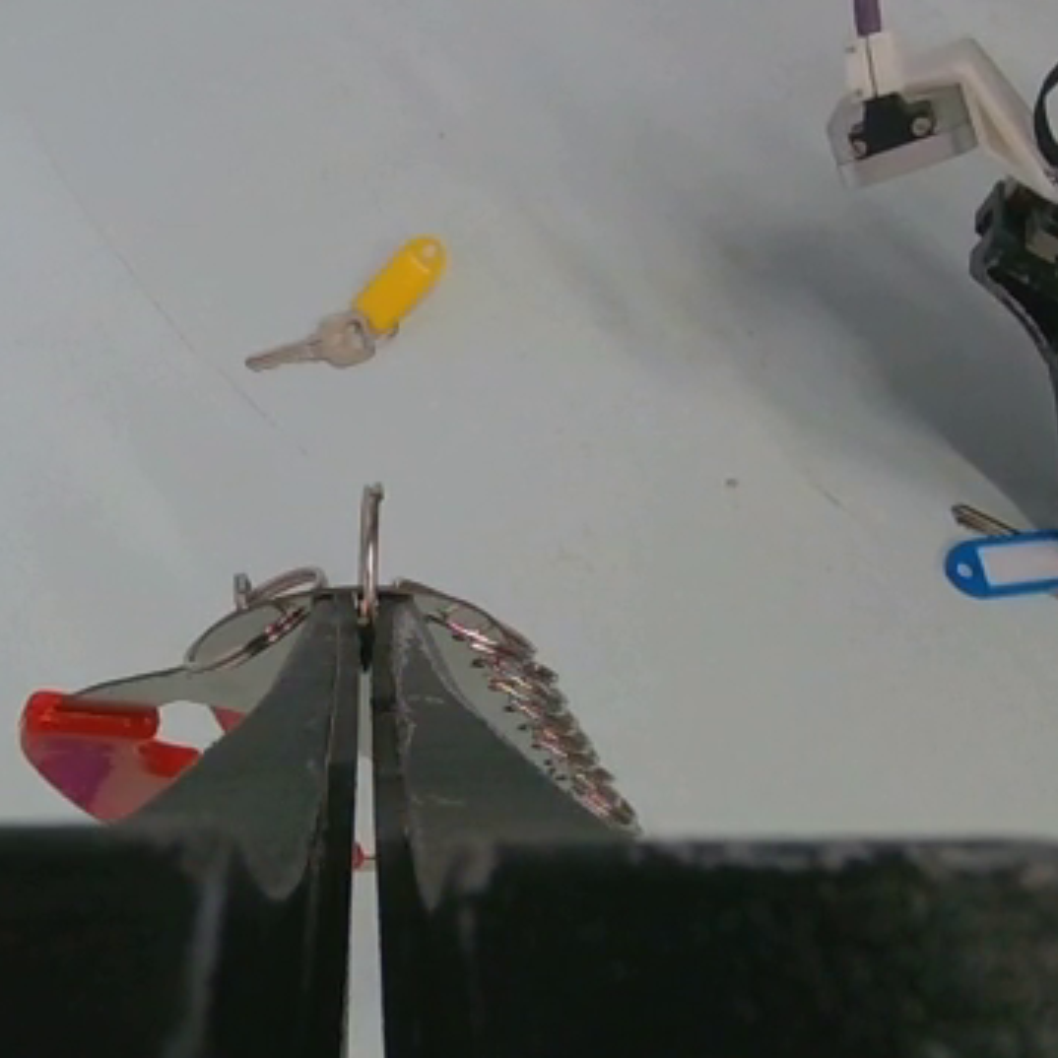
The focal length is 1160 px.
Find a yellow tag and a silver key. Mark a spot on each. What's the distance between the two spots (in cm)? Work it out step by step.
Yellow tag: at (406, 282), depth ≈ 47.5 cm
Silver key: at (341, 341), depth ≈ 47.6 cm
Gap across the image ≈ 3.6 cm
Depth gap = 47.6 - 47.5 = 0.1 cm
Distance = √(gap across the image² + depth gap²) = √(3.6² + 0.1²) = 3.6 cm
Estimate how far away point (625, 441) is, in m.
0.445
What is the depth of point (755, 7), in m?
0.565
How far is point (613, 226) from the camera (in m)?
0.500
